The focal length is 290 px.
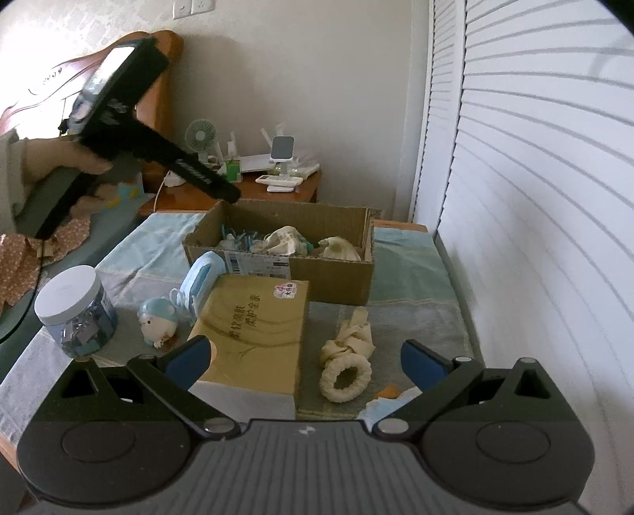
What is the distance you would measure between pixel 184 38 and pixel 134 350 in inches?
42.94

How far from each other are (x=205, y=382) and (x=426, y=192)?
79.3 cm

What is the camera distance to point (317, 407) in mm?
241

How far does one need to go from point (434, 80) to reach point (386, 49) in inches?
8.02

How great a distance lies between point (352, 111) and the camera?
0.867m

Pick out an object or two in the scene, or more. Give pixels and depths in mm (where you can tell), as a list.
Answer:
- cream knotted cloth ring (349, 367)
- yellow tissue pack (253, 332): 234 mm
- white lid (76, 309): 246 mm
- box (328, 277): 326 mm

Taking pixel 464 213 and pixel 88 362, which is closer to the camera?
pixel 88 362

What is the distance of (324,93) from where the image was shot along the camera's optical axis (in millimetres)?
849

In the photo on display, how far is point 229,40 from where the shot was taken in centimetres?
76.5

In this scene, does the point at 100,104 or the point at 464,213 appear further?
the point at 464,213

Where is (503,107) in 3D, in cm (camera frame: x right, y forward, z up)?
(22.9, 24.9, 19.4)

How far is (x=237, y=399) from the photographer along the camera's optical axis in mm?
202

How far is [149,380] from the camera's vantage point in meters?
0.071

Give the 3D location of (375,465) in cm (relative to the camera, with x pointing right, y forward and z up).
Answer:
(1.2, 4.4, -3.4)

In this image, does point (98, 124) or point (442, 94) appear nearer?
point (98, 124)

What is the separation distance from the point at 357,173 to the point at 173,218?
67.4cm

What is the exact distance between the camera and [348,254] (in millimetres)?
390

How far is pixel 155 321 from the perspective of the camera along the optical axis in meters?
0.277
